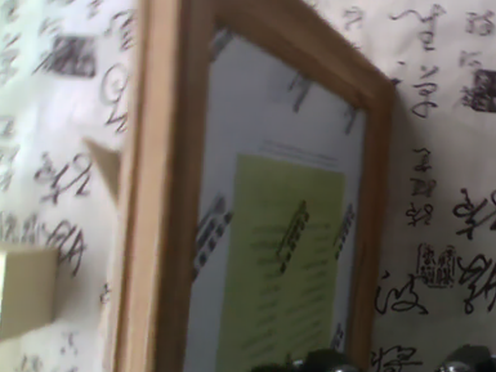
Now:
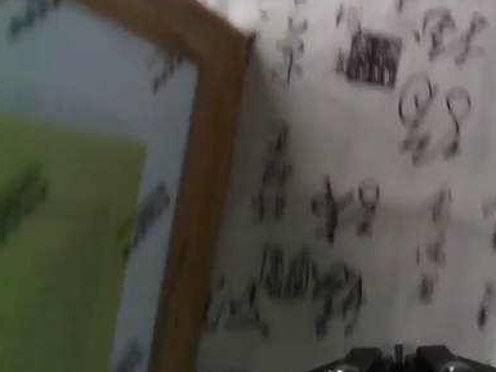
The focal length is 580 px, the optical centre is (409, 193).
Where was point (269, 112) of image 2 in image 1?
[414, 140]
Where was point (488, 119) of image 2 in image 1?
out of view
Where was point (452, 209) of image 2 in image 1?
out of view
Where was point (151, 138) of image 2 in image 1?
[346, 170]
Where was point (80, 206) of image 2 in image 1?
[320, 226]
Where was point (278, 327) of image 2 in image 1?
[436, 309]
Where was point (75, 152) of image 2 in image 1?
[318, 187]
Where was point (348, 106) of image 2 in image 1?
[476, 129]
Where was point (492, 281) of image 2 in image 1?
out of view
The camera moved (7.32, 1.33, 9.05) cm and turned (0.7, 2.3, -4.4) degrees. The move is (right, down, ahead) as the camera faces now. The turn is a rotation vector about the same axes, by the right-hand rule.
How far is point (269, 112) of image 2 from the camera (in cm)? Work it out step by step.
Same point in image 1: (414, 140)
Lens distortion: small
With the camera's turn undone = (414, 140) rotated by (-0.7, -2.3, 4.4) degrees = (395, 147)
Shift in x = 395 - 269 = 126 px
Pixels from centre = 395 - 409 = -14 px
Depth = (focal length × move right - pixels from centre × move ahead) / shift = (580 × 7.32 - (-14) × 9.05) / 126 = (4245.6 - (-126.7)) / 126 = 4372.3 / 126 = 34.7 cm
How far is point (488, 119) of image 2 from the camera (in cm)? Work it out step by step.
Same point in image 1: out of view, so can't triangulate
Depth by eye ≈ 35.5 cm
